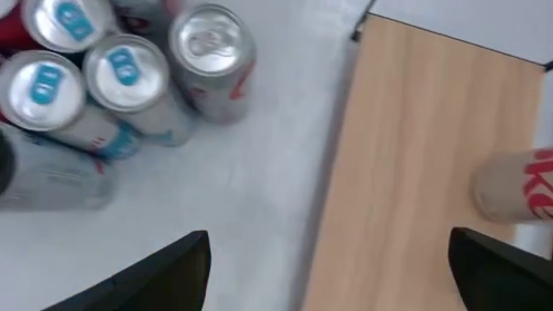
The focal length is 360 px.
Prompt: Would a robot that believes the Diet Coke can at pixel (9, 169) is further right than the plain silver can at pixel (130, 85) in this view be mistaken? Format: JSON
Response: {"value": "yes"}

Prompt: If a marble started at the plain silver can at pixel (130, 85) and rolled straight toward the left edge of the photo, would it cross the photo's centre line? Format: JSON
Response: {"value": "no"}

Prompt: From the camera's view, which side of the gripper, left or right, is the same side the Diet Coke can at pixel (9, 169) is on? Format: JSON
Response: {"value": "left"}

Prompt: Going from the top of the image toward the bottom, which do you get to later: the Diet Coke can at pixel (9, 169) or the plain silver can at pixel (130, 85)? Format: JSON
Response: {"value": "the Diet Coke can"}

